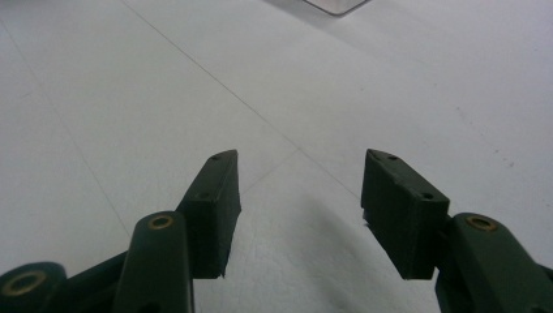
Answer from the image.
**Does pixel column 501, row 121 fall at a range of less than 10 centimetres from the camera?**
No.

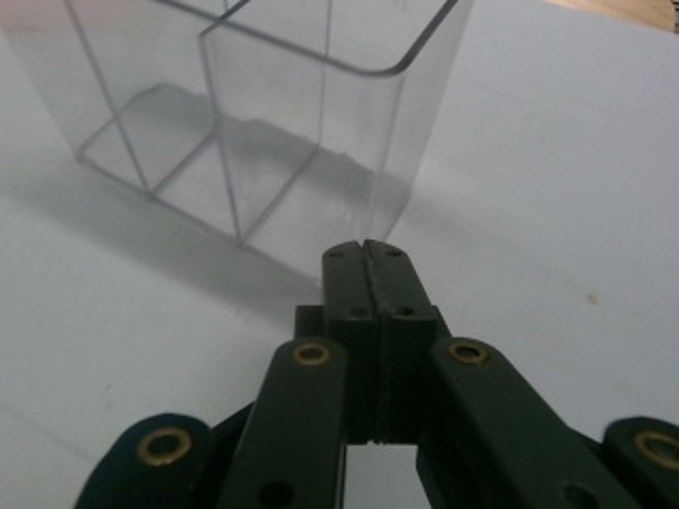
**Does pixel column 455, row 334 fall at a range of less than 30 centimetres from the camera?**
Yes.

